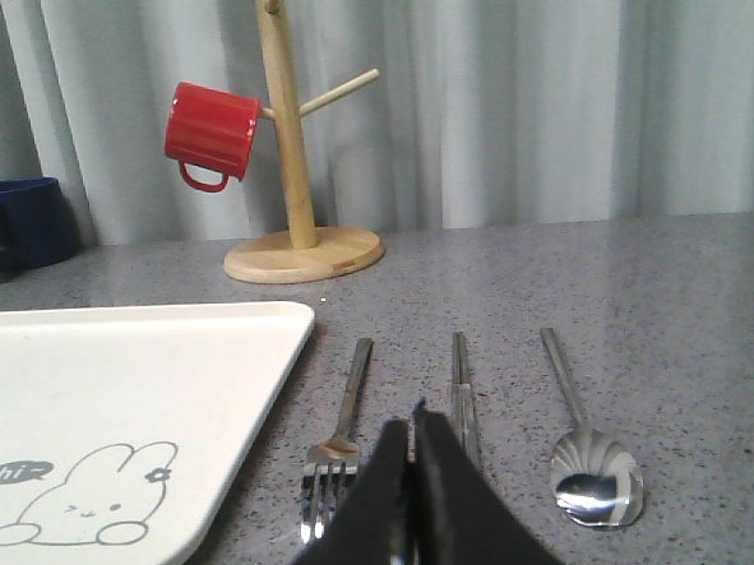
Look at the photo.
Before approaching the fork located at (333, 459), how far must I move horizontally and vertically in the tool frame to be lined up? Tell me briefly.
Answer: You'd move 0.034 m left and 0.089 m down.
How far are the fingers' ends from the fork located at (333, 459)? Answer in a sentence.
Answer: The fork located at (333, 459) is located 0.157 m from the end effector's fingertips.
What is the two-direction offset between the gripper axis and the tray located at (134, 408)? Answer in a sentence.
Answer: It's 0.154 m left and 0.113 m down in the gripper's frame.
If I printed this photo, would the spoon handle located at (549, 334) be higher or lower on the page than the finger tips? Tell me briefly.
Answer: In the photo, the spoon handle located at (549, 334) appears higher than the finger tips.
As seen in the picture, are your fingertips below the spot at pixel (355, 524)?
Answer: No.
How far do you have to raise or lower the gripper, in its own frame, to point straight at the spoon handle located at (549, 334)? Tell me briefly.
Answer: It's 0.098 m down in the gripper's frame.
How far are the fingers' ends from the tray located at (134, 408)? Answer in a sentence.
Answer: The tray located at (134, 408) is located 0.282 m from the end effector's fingertips.
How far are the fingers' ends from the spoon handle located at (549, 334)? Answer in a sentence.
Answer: The spoon handle located at (549, 334) is located 0.303 m from the end effector's fingertips.
